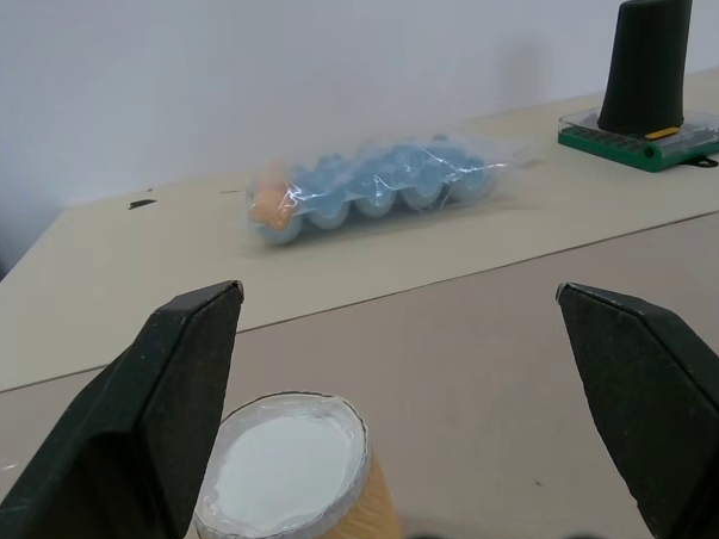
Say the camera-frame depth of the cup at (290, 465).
Maybe 13.3 cm.
